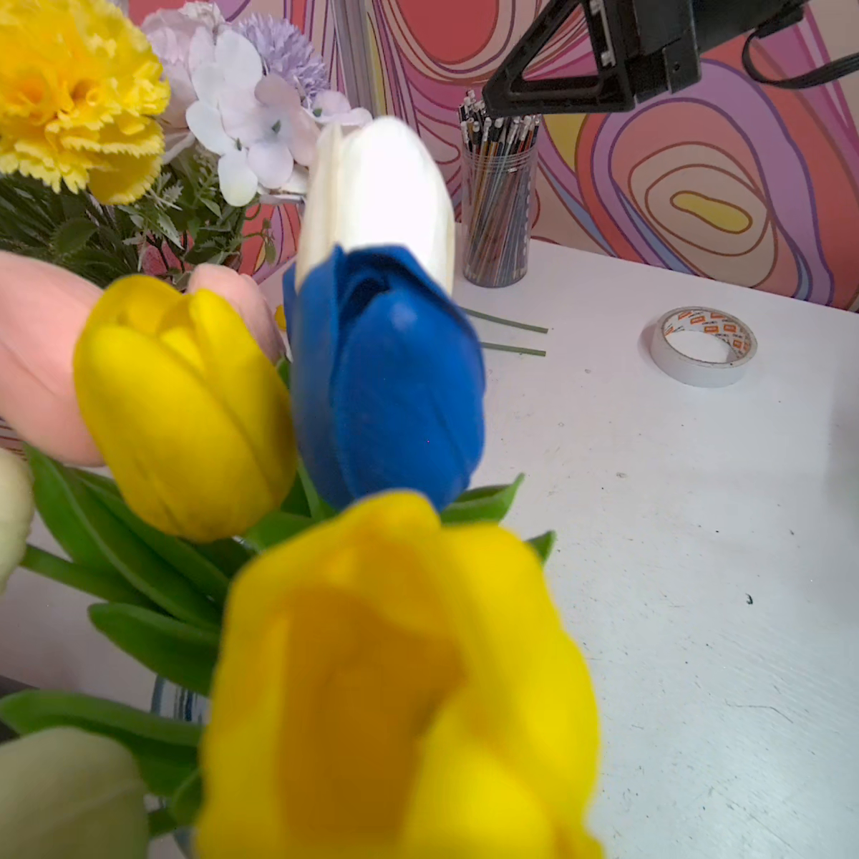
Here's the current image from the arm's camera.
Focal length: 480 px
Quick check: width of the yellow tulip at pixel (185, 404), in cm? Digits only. 3.0
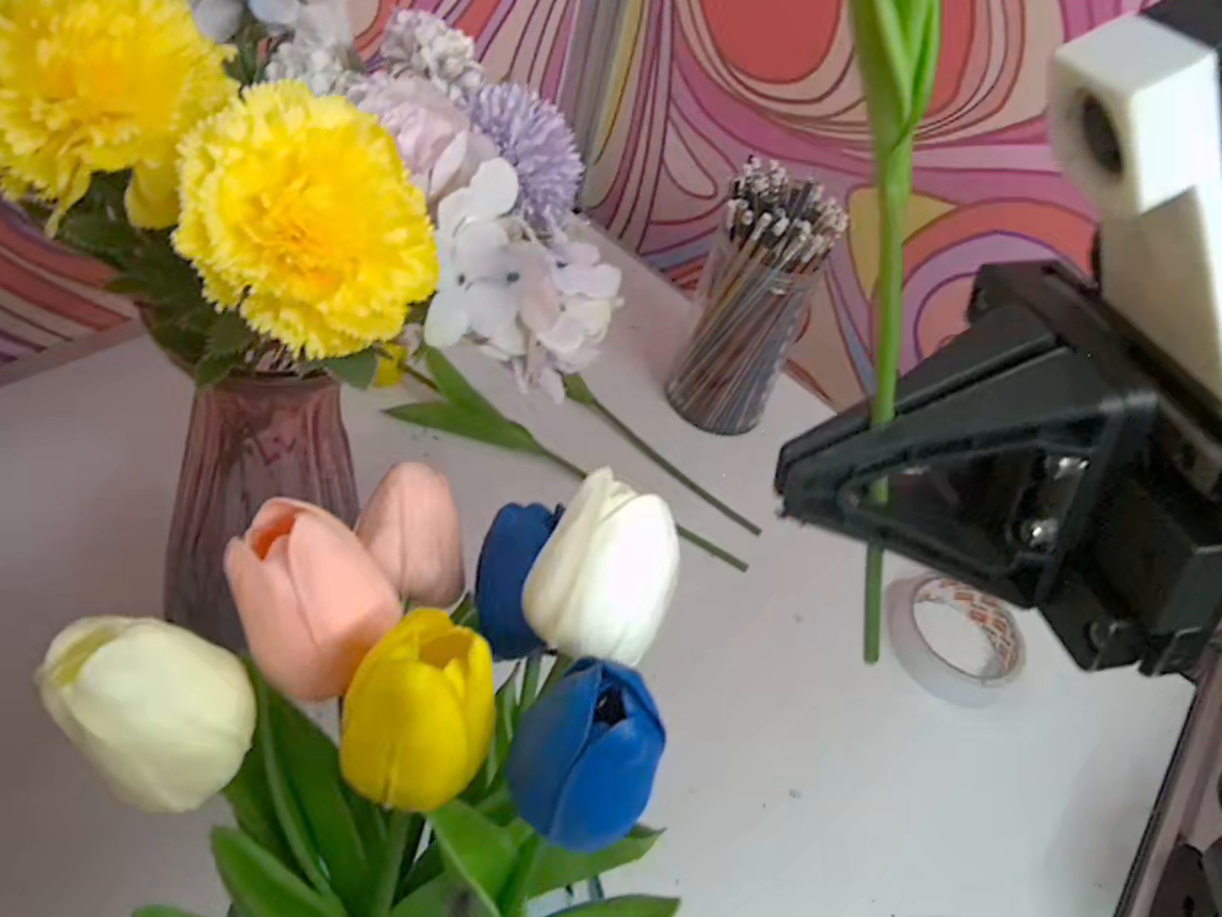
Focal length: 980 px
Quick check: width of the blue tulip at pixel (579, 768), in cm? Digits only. 3.1
